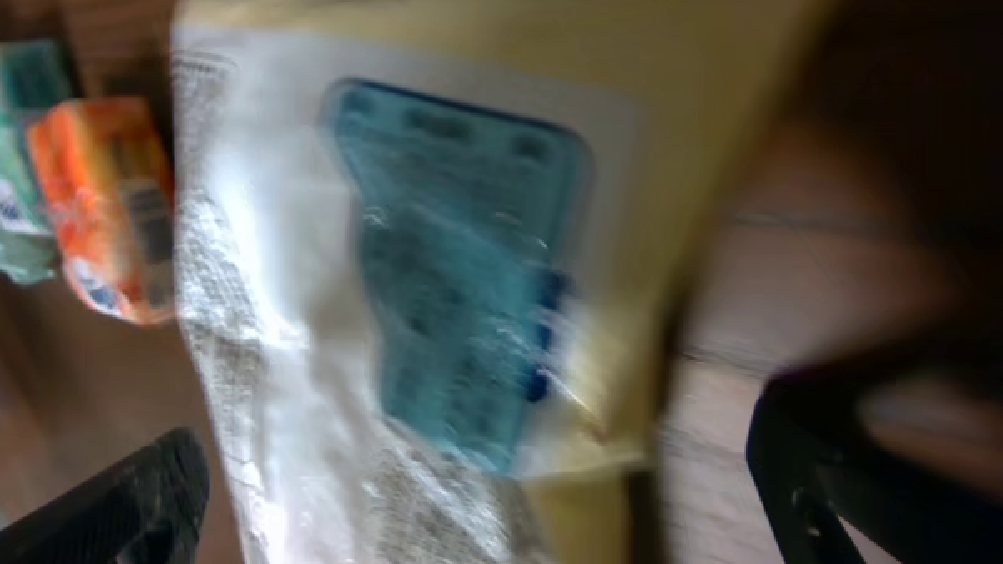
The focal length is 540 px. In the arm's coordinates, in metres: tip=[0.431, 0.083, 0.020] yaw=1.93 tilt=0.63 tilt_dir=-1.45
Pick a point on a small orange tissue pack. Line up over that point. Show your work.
Small orange tissue pack: at (104, 172)
Where the gripper would land: (462, 461)
Gap right in the picture ≈ -0.143 m
Gap up in the picture ≈ 0.039 m
Picture right, in the arm's axes = (cos(yaw), sin(yaw)) = (cos(1.93), sin(1.93)) = (-0.352, 0.936)
Picture up, in the arm's axes = (-sin(yaw), cos(yaw)) = (-0.936, -0.352)
Move = gap right × picture right + gap up × picture up = -0.143 × (-0.352, 0.936) + 0.039 × (-0.936, -0.352) = (0.014, -0.148) m
New position = tip + move = (0.431, 0.083) + (0.014, -0.148) = (0.445, -0.065) m
Distance to move = √(0.014² + (-0.148)²) = 0.149 m
Already lined up (within 0.02 m)? 0.149 ≥ 0.02, so no
